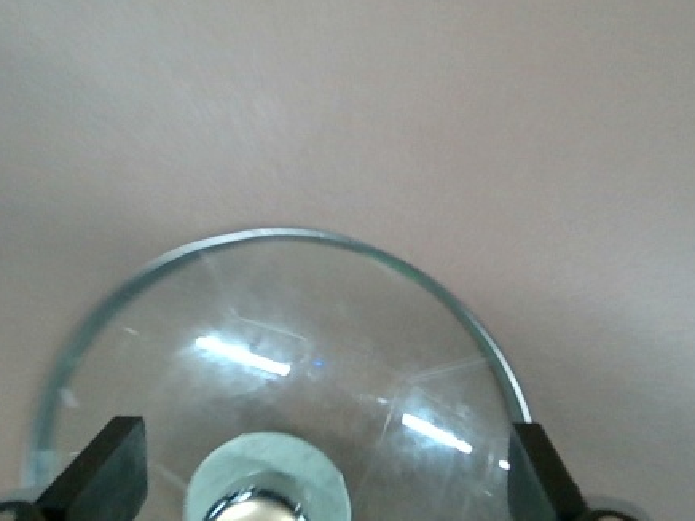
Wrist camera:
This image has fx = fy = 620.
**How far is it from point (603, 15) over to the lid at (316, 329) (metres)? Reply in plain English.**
Approximately 0.206 m.

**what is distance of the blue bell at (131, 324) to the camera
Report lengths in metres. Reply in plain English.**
I'd need a view that shows the blue bell, and this one doesn't.

